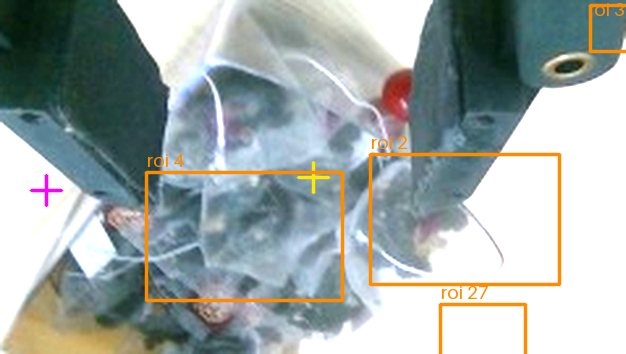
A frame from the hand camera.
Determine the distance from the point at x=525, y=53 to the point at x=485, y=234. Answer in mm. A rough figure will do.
133 mm
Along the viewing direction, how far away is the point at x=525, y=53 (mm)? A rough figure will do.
64 mm
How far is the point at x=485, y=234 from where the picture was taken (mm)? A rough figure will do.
189 mm
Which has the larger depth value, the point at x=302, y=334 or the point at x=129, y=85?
the point at x=302, y=334
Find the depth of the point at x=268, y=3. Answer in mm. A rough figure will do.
193 mm
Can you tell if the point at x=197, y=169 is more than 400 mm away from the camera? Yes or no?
no
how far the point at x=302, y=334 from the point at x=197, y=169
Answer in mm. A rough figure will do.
96 mm
